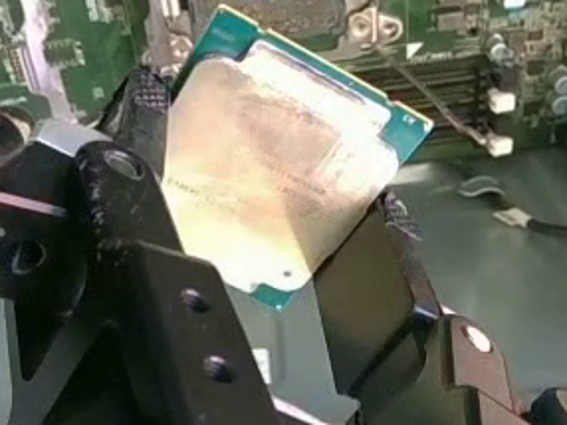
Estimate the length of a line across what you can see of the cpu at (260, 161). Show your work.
True span ≈ 4.2 cm
Endpoints: (169, 108), (359, 219)
Span in the image = √((359 − 169)² + (219 − 108)²) = 220 px
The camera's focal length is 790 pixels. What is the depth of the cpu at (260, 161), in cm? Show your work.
Depth = focal length × true span / span in the image = 790 × 4.2 / 220 = 15.1 cm
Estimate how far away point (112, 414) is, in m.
0.076
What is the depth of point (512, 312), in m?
0.269
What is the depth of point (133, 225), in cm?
9.9
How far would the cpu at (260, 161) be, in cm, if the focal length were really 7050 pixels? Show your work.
Depth = focal length × true span / span in the image = 7050 × 4.2 / 220 = 134.6 cm
